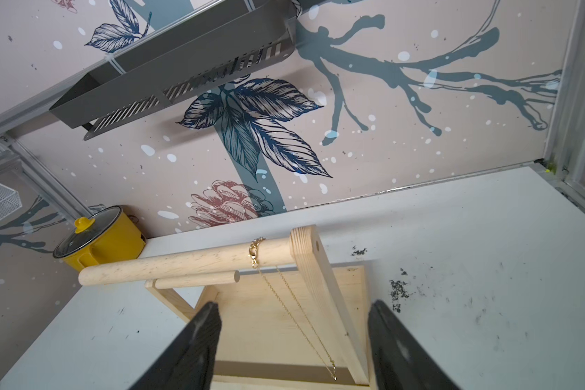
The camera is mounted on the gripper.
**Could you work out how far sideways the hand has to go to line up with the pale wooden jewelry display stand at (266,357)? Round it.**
0.04 m to the left

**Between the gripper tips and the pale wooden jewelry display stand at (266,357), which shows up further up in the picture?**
the gripper tips

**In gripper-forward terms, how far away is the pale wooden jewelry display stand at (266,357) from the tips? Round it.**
0.14 m

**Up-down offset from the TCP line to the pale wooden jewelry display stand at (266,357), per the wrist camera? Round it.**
0.29 m down

